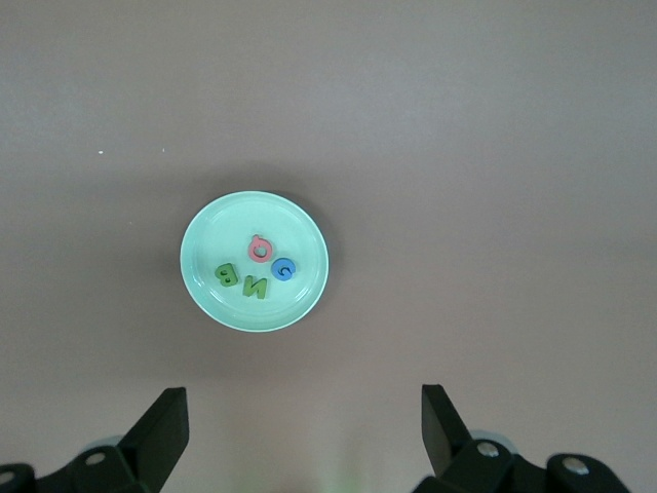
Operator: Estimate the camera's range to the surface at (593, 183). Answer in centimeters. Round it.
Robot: 54
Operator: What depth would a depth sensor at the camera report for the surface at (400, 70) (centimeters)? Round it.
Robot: 49
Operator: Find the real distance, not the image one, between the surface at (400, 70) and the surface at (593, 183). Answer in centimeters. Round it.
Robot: 31
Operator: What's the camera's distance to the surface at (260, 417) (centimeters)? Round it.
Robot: 63
